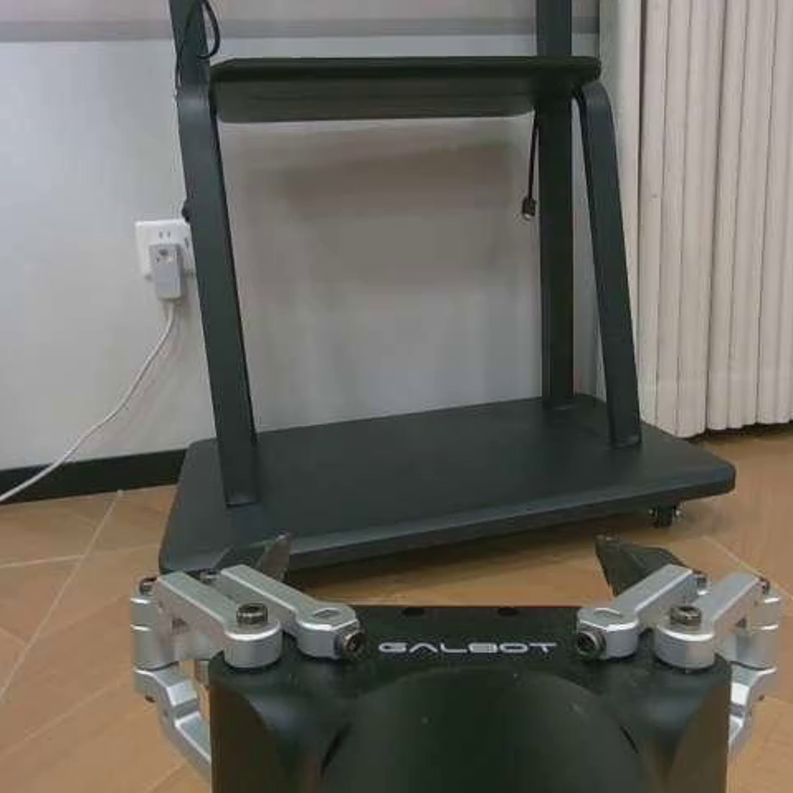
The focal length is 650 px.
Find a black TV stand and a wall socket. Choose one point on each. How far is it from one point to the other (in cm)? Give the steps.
Black TV stand: pixel (394, 483), depth ≈ 82.8 cm
Wall socket: pixel (151, 232), depth ≈ 99.9 cm
Offset across the image ≈ 53.1 cm
Depth offset = 99.9 − 82.8 = 17.1 cm
Distance = √(offset across the image² + depth offset²) = √(53.1² + 17.1²) = 55.8 cm
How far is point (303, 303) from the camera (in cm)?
107.5
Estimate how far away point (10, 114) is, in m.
0.929
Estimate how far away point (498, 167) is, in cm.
108.6
